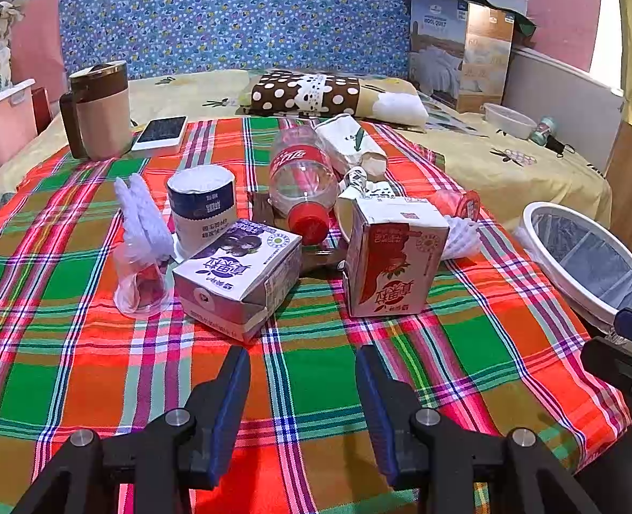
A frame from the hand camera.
- Depth ordering question: the blue-white can at (202, 209) in front of the cola bottle at (302, 182) relative to the camera?
[A] No
[B] Yes
- B
- Calculate the distance from the blue-white can at (202, 209) to the plaid tablecloth at (41, 375).
[A] 15.8 cm
[B] 8.7 cm
- A
- what is distance of the plaid tablecloth at (41, 375) to the camera
[A] 4.5 cm
[B] 25.9 cm
[C] 8.1 cm
[D] 14.5 cm
- D
- From where this photo was taken, how far away is the phone at (162, 133)?
[A] 20.3 cm
[B] 42.7 cm
- B
- For this image, determine the depth of the beige mug at (100, 112).
[A] 14.4 cm
[B] 22.1 cm
[C] 34.0 cm
[D] 9.4 cm
- C
- Distance of the spot at pixel (42, 187) from the lens?
[A] 60.8 cm
[B] 31.2 cm
- B
- Check which of the purple milk carton at (237, 279) and the dotted pillow at (304, 93) is farther from the camera.
[A] the purple milk carton
[B] the dotted pillow
- B
